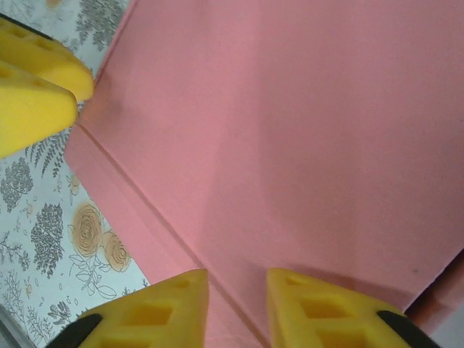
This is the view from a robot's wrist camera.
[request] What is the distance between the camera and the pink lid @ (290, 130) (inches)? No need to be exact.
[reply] around 4 in
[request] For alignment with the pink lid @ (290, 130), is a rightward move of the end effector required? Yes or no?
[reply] yes
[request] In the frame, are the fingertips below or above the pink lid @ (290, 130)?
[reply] below
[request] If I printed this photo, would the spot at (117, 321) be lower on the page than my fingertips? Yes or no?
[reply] yes
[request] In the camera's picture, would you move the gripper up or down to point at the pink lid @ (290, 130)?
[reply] up
